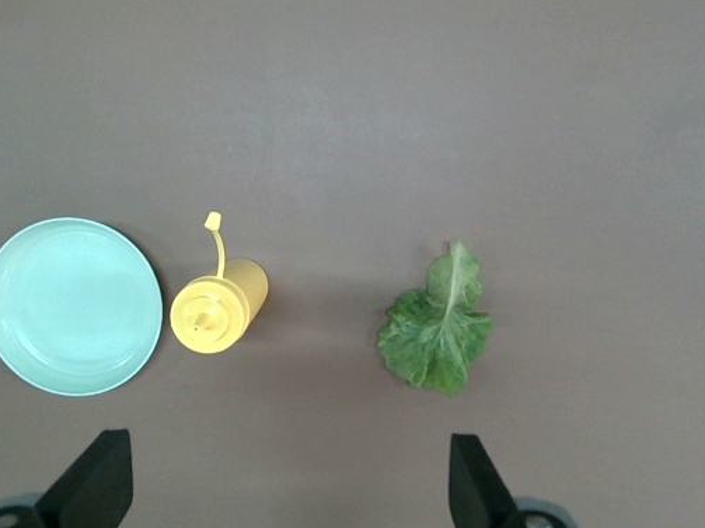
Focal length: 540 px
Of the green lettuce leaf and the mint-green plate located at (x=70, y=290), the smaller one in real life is the green lettuce leaf.
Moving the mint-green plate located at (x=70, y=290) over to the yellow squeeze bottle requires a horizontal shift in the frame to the right.
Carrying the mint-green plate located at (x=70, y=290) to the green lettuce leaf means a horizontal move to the right in the frame.
